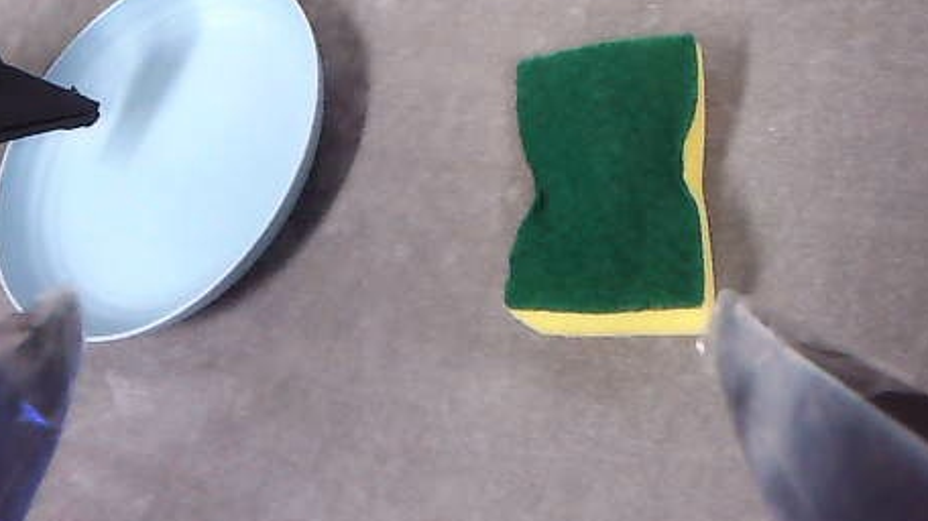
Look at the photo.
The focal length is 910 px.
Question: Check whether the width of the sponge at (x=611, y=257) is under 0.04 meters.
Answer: No

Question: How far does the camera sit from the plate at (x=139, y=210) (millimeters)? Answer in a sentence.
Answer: From where the picture was taken, the plate at (x=139, y=210) is about 461 millimeters away.

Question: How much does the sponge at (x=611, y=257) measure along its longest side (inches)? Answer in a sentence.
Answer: The span of the sponge at (x=611, y=257) along its longest direction is 4.1 inches.

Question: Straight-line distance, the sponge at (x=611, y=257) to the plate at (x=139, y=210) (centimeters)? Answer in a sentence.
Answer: The actual distance between the sponge at (x=611, y=257) and the plate at (x=139, y=210) is close to 25.5 centimeters.

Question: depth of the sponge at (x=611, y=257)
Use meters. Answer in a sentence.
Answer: The range from the camera to the sponge at (x=611, y=257) is 0.303 meters.

